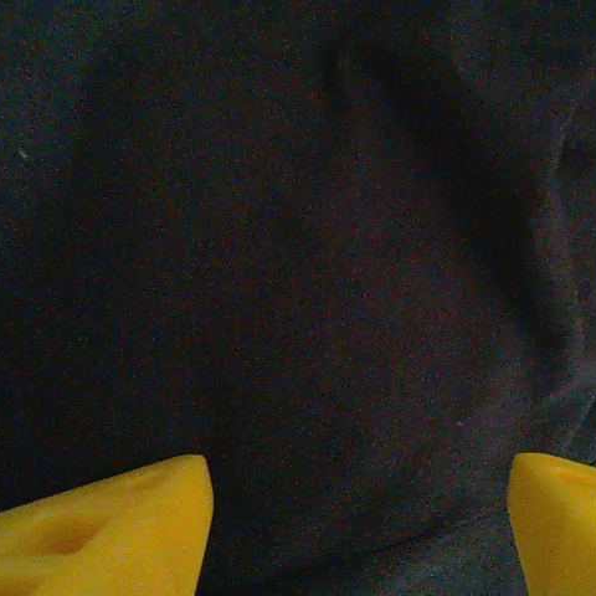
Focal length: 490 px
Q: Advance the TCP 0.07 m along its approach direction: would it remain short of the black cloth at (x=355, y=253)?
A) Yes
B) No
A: B)
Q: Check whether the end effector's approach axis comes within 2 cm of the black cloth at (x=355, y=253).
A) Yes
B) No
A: B)
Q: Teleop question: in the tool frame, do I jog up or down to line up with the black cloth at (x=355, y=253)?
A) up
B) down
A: A)
